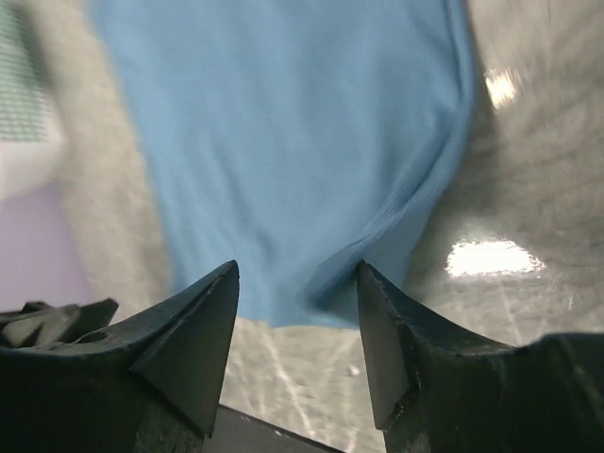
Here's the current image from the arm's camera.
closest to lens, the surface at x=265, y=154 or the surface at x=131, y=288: The surface at x=265, y=154.
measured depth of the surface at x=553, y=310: 156 mm.
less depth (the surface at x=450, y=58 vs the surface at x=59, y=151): The surface at x=450, y=58.
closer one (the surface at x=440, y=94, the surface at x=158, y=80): The surface at x=440, y=94.
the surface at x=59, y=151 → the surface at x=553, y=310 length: 711 mm.
